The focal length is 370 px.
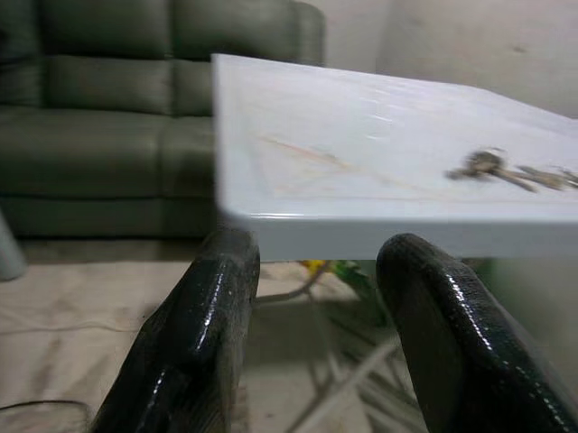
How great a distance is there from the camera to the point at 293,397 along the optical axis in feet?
3.013

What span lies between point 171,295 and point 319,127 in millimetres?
431

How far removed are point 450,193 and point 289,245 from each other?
17.3 cm

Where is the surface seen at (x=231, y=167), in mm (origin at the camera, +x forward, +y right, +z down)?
(318, -54, -43)

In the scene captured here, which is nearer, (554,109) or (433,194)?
(433,194)

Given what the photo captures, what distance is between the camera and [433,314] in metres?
0.070

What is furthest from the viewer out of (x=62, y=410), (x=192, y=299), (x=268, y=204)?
(x=62, y=410)

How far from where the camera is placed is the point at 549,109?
3.155 feet

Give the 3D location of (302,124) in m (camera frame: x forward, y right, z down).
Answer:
(0.480, 0.013, -0.122)

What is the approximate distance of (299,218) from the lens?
0.266 metres

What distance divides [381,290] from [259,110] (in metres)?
0.441

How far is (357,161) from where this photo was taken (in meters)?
0.386

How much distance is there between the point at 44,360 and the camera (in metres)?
0.923

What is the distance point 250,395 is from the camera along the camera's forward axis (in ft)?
2.988

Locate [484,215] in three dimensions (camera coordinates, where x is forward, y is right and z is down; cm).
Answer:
(31.4, 16.5, -0.2)

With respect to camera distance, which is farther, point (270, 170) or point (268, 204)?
point (270, 170)

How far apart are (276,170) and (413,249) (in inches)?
9.89

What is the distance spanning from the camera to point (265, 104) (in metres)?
0.542

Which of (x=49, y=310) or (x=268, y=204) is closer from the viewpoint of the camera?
(x=268, y=204)

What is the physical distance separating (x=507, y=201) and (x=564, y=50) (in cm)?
86.1

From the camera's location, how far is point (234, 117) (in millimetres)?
453

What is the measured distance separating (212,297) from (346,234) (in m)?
0.222

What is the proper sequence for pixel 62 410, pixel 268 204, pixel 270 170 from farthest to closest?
1. pixel 62 410
2. pixel 270 170
3. pixel 268 204
